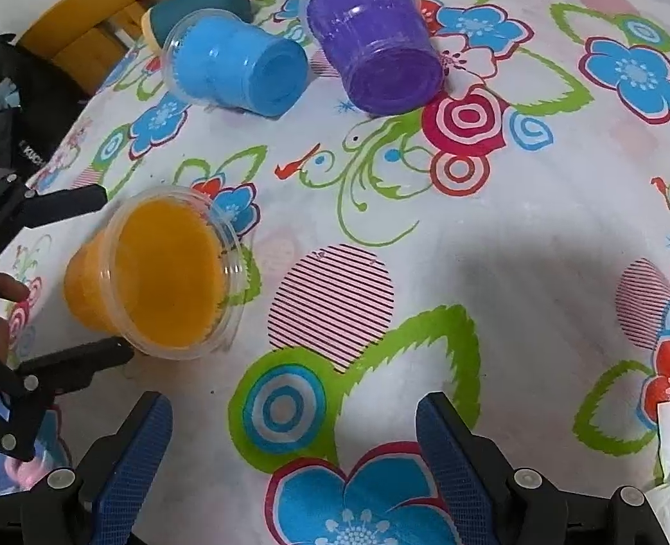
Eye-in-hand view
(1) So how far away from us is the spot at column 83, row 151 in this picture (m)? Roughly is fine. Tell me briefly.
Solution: Along the camera's viewing axis, the spot at column 83, row 151 is 0.36 meters out.
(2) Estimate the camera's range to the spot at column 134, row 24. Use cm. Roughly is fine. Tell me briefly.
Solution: The z-distance from the camera to the spot at column 134, row 24 is 64 centimeters.
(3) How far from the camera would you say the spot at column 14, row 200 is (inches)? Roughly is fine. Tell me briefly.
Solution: The spot at column 14, row 200 has a depth from the camera of 7 inches.
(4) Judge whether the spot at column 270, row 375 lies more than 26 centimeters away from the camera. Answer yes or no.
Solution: No.
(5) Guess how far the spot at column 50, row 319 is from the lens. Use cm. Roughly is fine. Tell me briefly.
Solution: The z-distance from the camera to the spot at column 50, row 319 is 25 centimeters.
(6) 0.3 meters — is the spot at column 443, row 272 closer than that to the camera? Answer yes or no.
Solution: Yes.
